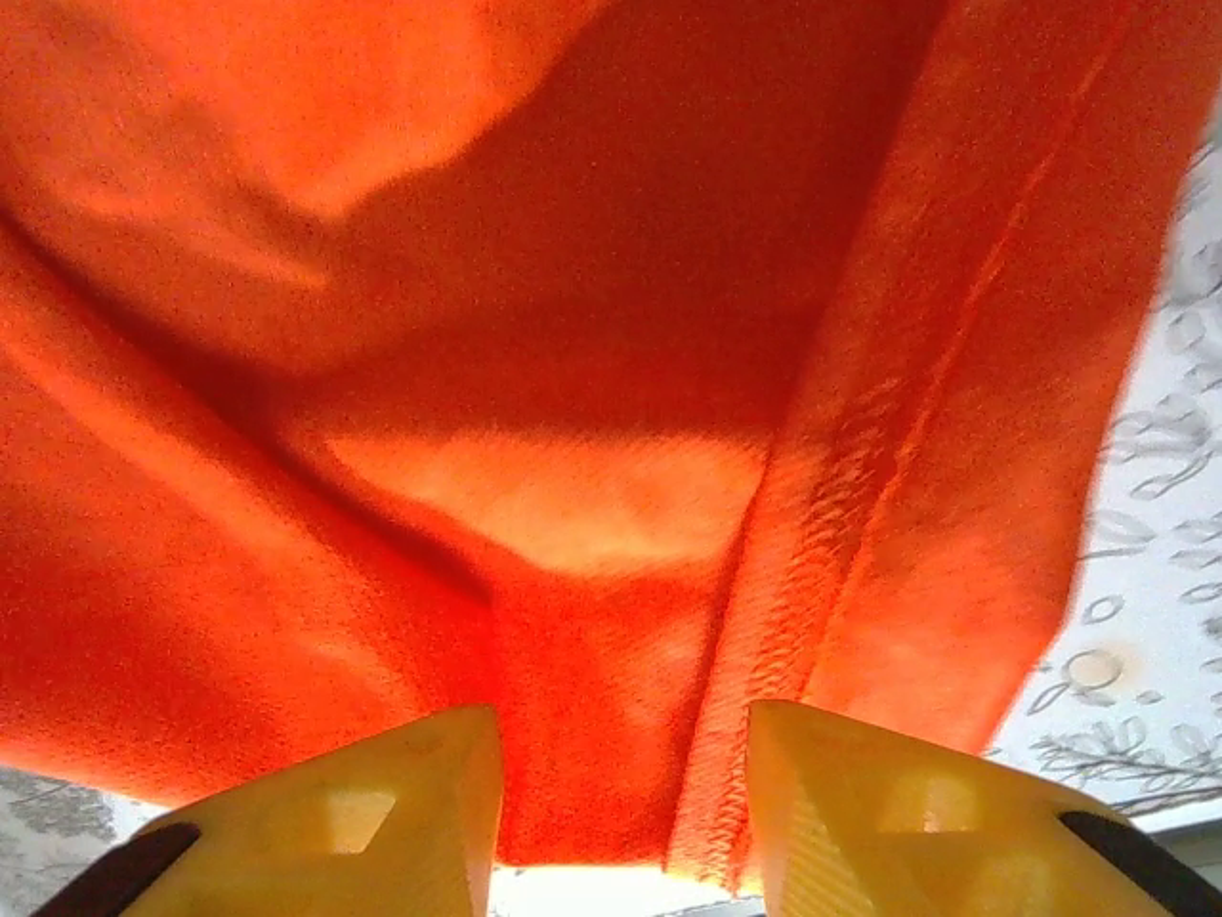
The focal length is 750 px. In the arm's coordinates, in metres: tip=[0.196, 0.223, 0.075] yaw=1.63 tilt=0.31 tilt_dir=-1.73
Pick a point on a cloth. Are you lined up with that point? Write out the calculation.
Cloth: pixel (554, 362)
Spot straight below the gripper: (702, 555)
Gap right in the picture ≈ -0.026 m
Gap up in the picture ≈ 0.036 m
Picture right, in the arm's axes = (cos(yaw), sin(yaw)) = (cos(1.63), sin(1.63)) = (-0.059, 0.998)
Picture up, in the arm's axes = (-sin(yaw), cos(yaw)) = (-0.998, -0.059)
Move = gap right × picture right + gap up × picture up = -0.026 × (-0.059, 0.998) + 0.036 × (-0.998, -0.059) = (-0.034, -0.028) m
New position = tip + move = (0.196, 0.223) + (-0.034, -0.028) = (0.162, 0.195) m
Length of the move = √((-0.034)² + (-0.028)²) = 0.044 m
Lined up (within 0.02 m)? 0.044 ≥ 0.02, so no
